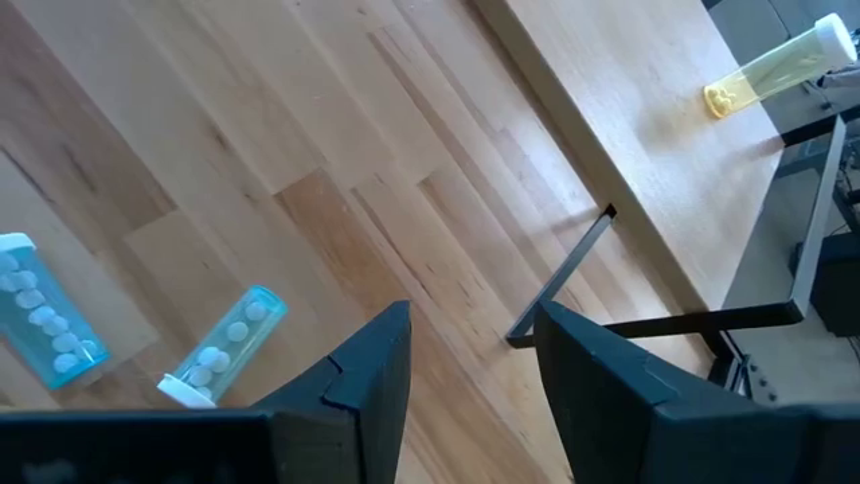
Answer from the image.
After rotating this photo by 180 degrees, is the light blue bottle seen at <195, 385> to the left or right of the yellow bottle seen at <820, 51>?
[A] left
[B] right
B
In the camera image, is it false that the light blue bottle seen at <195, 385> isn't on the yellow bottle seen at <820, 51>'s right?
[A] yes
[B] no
B
